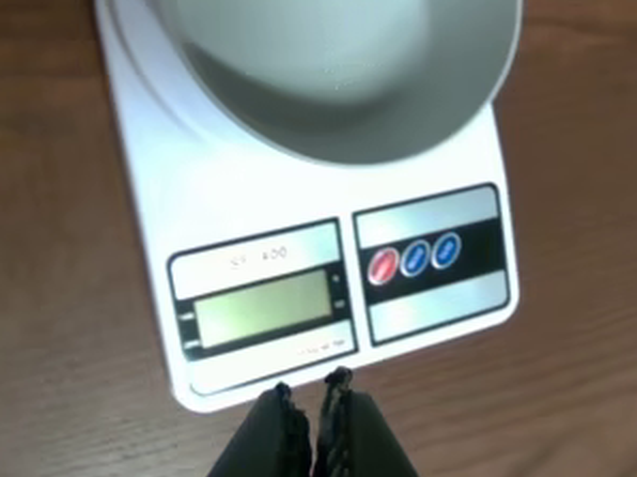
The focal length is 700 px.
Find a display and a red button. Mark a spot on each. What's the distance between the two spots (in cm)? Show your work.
Display: at (244, 313), depth ≈ 25.9 cm
Red button: at (383, 268), depth ≈ 27.9 cm
Gap in the image plane ≈ 5.5 cm
Depth gap = 27.9 - 25.9 = 2.0 cm
Distance = sqrt(gap in the image plane^2 + depth gap^2) = sqrt(5.5^2 + 2.0^2) = 5.9 cm
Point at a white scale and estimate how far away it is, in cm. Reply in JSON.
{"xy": [330, 264], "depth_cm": 27.1}
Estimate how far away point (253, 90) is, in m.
0.241
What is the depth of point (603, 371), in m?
0.334
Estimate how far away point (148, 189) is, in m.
0.246
